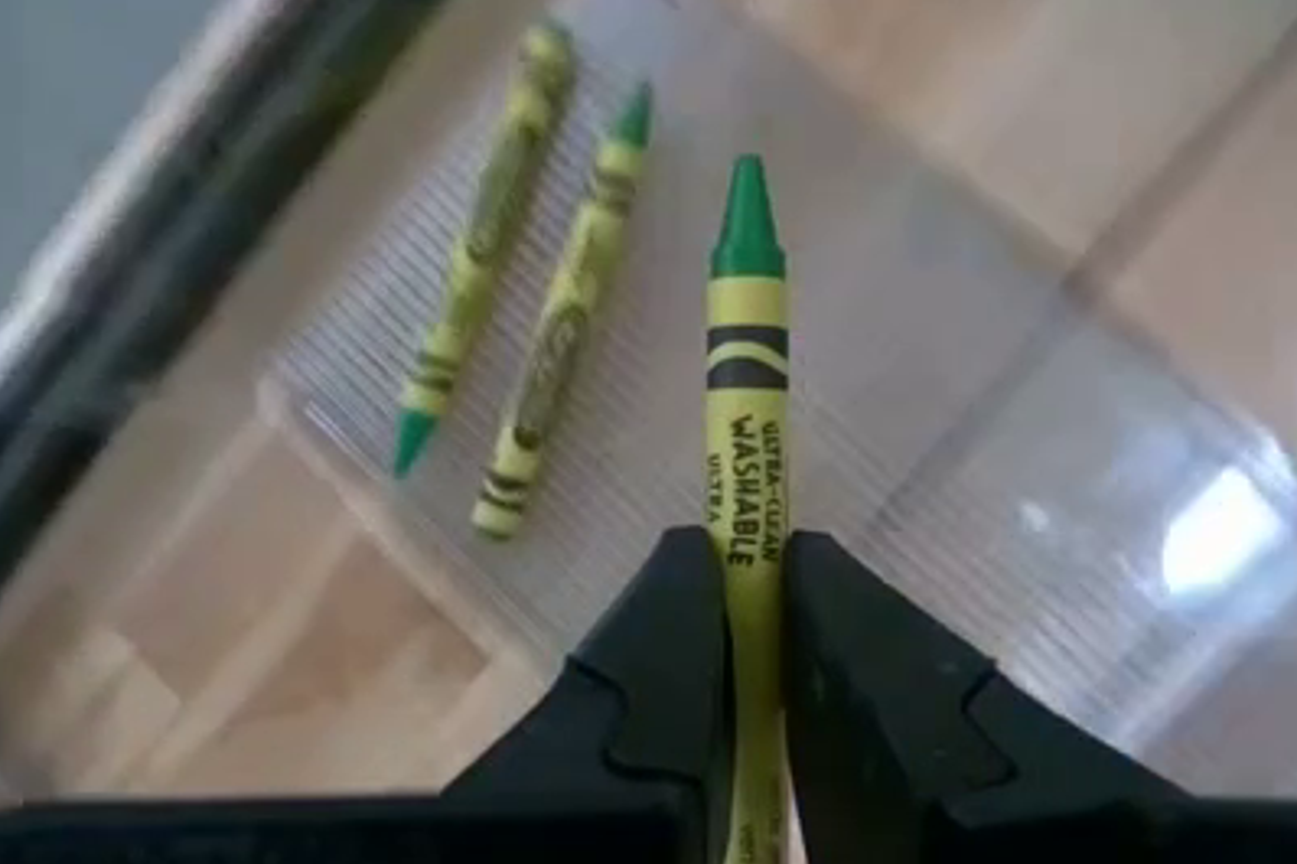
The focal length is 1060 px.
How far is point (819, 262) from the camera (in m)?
0.203
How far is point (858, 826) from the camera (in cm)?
7.0
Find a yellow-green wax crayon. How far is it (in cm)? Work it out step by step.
Position in the image: (578, 285)
Opposite edges: (487, 531), (651, 91)
Size in pixels = √((651 − 487)² + (531 − 91)²) = 470 px
Real size ≈ 9.3 cm
Depth = focal length × real size ÷ size in pixels = 1060 × 9.3 ÷ 470 = 21.0 cm
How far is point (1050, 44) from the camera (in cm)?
19.6
